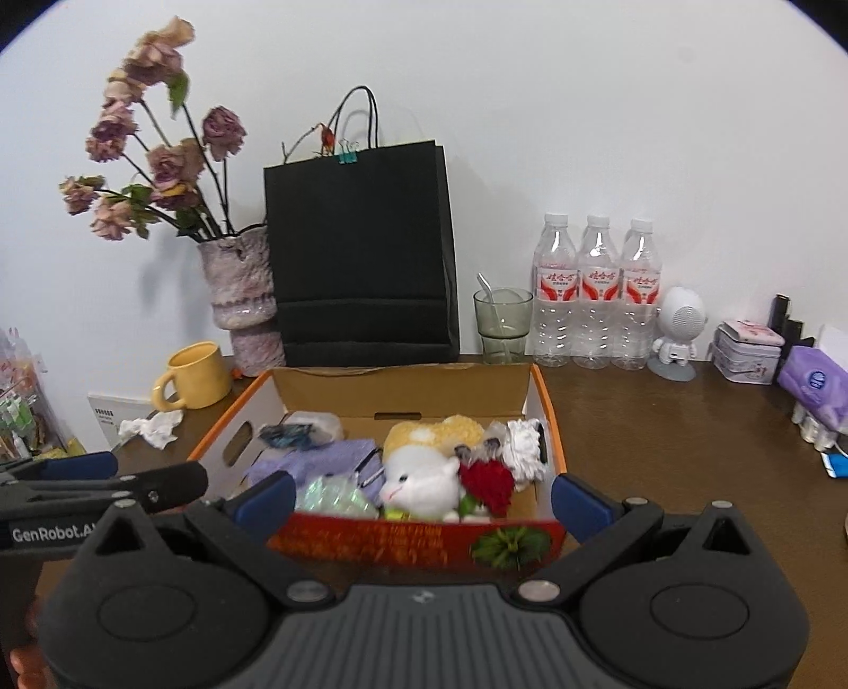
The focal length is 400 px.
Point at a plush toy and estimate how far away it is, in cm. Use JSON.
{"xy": [457, 429], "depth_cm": 36.3}
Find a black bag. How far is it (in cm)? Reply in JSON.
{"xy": [360, 238], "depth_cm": 47.6}
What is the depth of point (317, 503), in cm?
28.4
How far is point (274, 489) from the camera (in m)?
0.115
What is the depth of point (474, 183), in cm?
51.3
